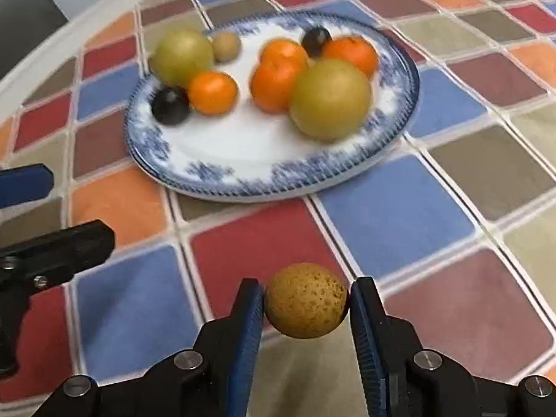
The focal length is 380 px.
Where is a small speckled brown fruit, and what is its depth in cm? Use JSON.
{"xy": [305, 300], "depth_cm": 11.2}
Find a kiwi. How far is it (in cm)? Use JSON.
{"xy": [225, 45], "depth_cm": 29.4}
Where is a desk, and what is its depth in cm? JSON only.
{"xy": [534, 188], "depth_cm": 20.4}
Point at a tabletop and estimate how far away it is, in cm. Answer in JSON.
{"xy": [534, 157], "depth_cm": 21.9}
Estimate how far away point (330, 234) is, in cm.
19.8
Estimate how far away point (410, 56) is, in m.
0.298
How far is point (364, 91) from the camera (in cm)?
21.2
